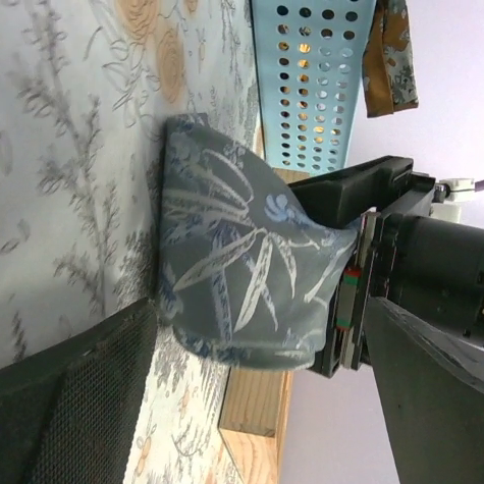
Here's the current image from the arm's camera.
Operator: From the wrist camera view, is the light-blue basket at (311, 33) on the gripper's left side?
a) Yes
b) No
Robot: b)
Operator: Give the depth of the floral cloth at (254, 260) relative to the camera.
a) 8.1 cm
b) 4.0 cm
c) 16.5 cm
Robot: c)
Operator: Camera distance of the light-blue basket at (311, 33)?
a) 30.7 cm
b) 17.9 cm
Robot: a)
